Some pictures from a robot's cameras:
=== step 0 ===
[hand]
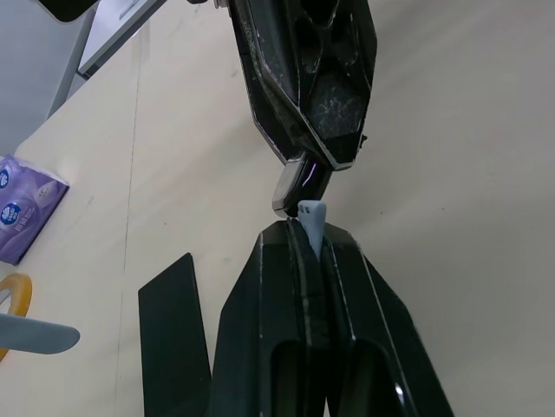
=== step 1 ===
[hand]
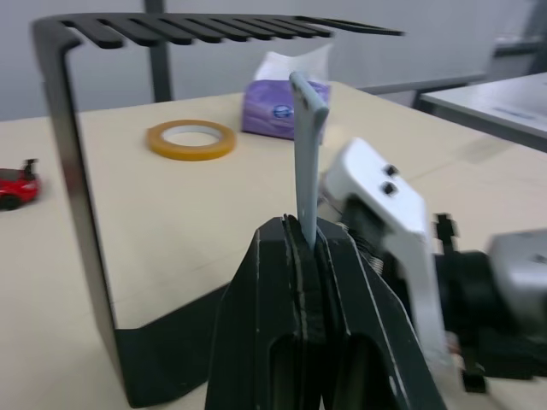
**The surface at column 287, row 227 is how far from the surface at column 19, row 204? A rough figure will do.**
331 millimeters.

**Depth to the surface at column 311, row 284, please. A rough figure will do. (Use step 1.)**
65 millimeters.

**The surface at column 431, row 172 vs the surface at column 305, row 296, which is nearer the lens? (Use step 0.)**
The surface at column 305, row 296.

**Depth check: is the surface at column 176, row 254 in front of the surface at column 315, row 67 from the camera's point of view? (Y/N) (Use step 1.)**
Y.

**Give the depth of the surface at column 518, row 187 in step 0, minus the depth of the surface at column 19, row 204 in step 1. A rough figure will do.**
-169 millimeters.

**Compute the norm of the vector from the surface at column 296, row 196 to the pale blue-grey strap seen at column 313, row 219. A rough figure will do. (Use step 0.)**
15 millimeters.

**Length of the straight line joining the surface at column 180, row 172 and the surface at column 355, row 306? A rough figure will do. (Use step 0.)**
268 millimeters.

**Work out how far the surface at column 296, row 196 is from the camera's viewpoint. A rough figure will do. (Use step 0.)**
89 millimeters.

